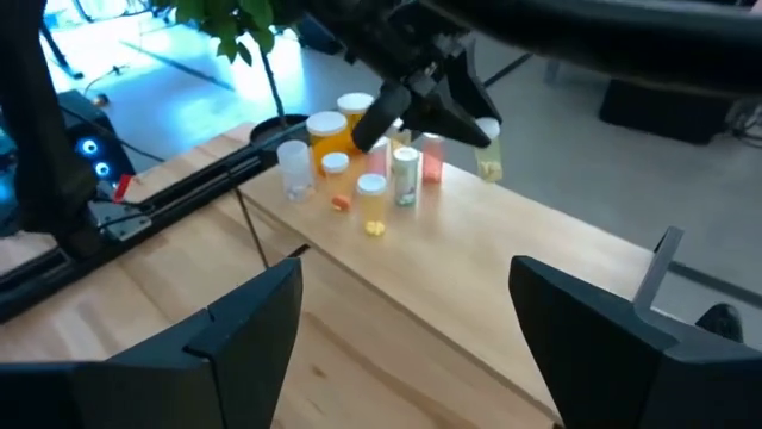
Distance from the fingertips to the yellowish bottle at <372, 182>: 24.6 centimetres.
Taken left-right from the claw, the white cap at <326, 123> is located 6.9 centimetres left.
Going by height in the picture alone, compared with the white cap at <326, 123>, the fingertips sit lower.
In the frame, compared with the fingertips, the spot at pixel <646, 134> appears higher.
